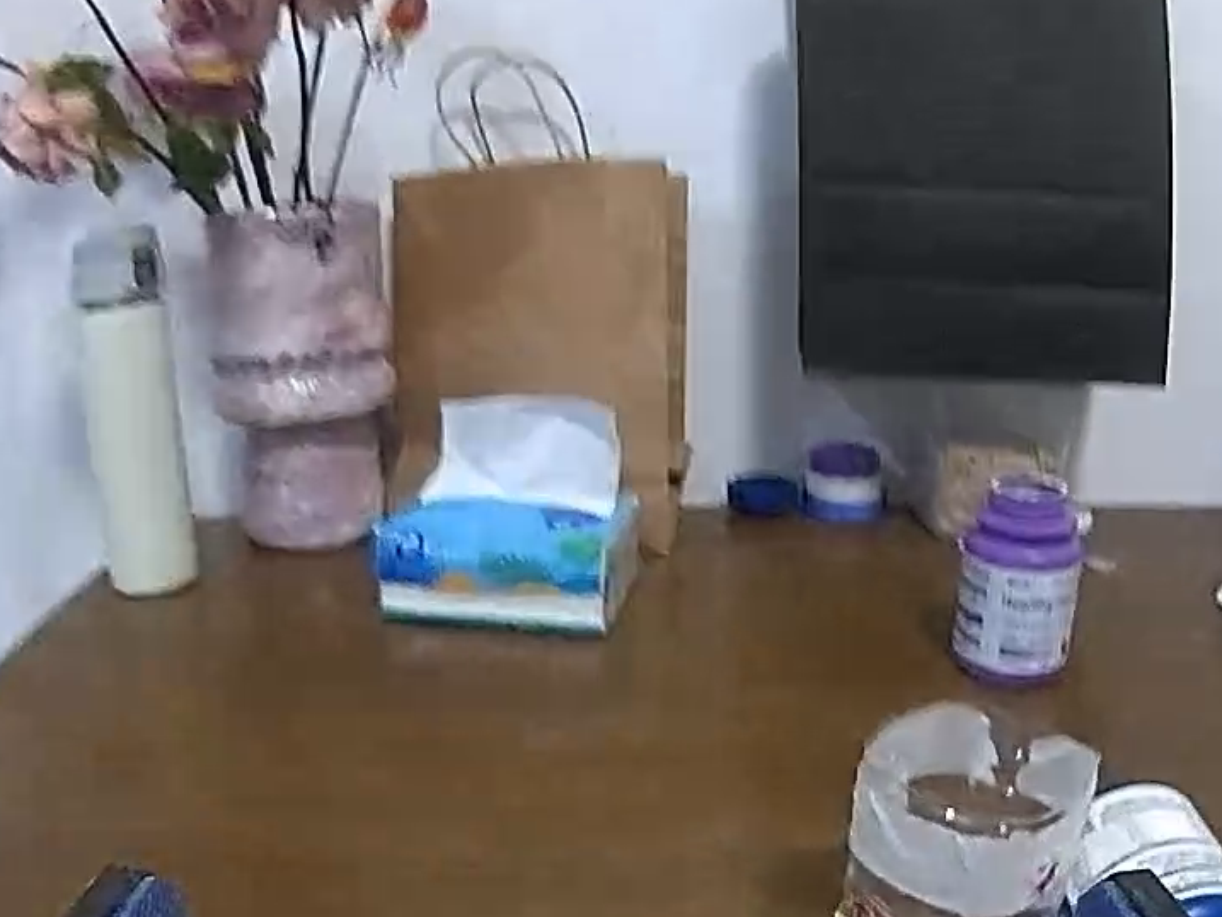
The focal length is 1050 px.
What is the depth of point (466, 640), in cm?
57.2
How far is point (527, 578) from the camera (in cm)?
57.1
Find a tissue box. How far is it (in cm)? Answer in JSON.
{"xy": [524, 566], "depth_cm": 56.9}
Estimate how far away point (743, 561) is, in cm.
68.9
